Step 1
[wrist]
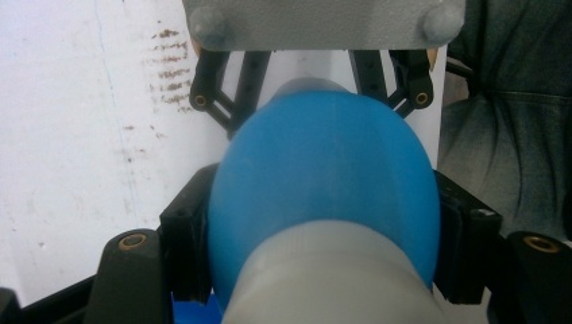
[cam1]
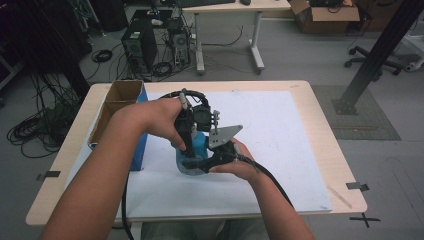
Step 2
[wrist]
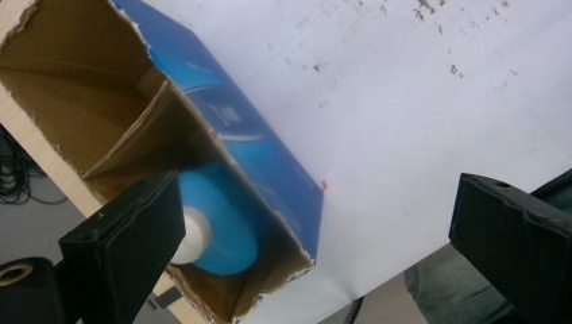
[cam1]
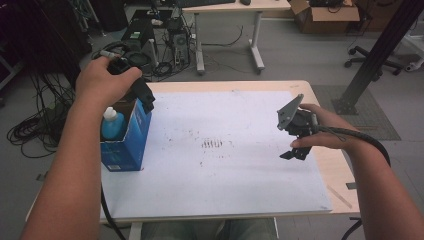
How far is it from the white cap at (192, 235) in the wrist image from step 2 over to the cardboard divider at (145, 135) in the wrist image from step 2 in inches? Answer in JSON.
{"value_in": 3.7}
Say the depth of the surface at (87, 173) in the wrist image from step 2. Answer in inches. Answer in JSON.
{"value_in": 7.8}
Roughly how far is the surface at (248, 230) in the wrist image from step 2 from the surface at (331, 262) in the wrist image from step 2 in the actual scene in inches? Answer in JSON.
{"value_in": 7.9}
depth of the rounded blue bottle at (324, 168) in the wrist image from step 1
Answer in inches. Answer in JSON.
{"value_in": 2.6}
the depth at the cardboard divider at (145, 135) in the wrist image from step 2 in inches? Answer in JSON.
{"value_in": 8.6}
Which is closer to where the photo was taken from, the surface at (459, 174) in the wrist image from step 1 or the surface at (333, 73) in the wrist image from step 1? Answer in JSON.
{"value": "surface at (333, 73) in the wrist image from step 1"}
